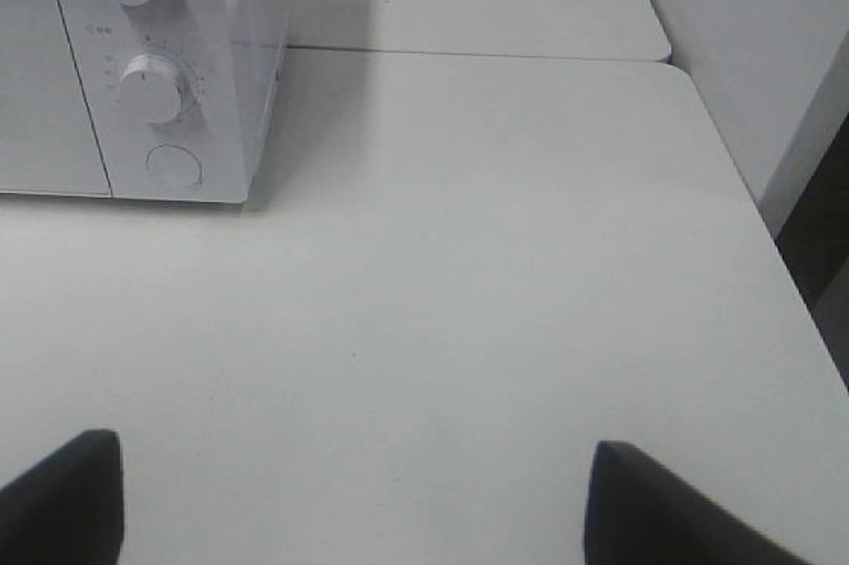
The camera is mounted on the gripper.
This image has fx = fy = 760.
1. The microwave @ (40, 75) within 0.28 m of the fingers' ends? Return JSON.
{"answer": false}
